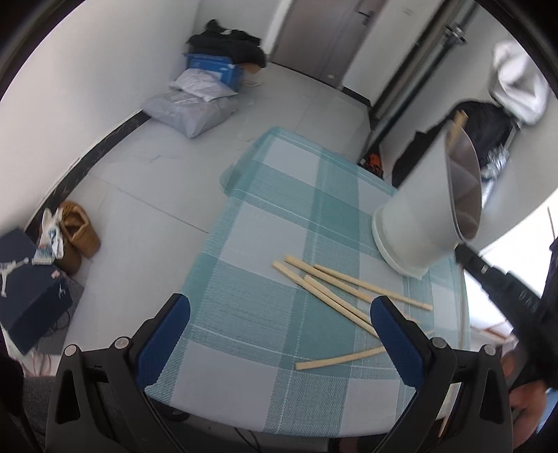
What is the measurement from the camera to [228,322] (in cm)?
16.2

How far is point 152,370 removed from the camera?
0.060m

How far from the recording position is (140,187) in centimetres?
65.8

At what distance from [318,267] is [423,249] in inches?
4.94

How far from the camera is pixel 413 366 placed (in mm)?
58

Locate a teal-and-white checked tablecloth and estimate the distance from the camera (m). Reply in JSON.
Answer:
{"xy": [251, 303], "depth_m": 0.177}

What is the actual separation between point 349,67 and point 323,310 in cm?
252.3

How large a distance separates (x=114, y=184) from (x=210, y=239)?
736 millimetres

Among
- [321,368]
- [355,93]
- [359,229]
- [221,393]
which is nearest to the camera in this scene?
[221,393]

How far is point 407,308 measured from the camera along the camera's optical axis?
0.229 metres

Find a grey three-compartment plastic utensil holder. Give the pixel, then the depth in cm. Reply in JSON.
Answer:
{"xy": [415, 216], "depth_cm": 19.8}

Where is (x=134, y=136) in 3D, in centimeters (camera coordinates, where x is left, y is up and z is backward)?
(67.4, 47.4, -75.7)

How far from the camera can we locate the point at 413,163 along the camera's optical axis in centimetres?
53.5

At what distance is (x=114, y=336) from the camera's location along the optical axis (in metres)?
0.421

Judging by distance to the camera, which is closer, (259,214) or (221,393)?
(221,393)

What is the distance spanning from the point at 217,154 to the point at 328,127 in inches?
33.63

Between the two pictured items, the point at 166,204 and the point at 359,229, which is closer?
the point at 359,229

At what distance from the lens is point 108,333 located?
41.6cm

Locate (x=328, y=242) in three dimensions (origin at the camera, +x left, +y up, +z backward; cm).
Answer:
(-5.7, -0.4, -23.9)
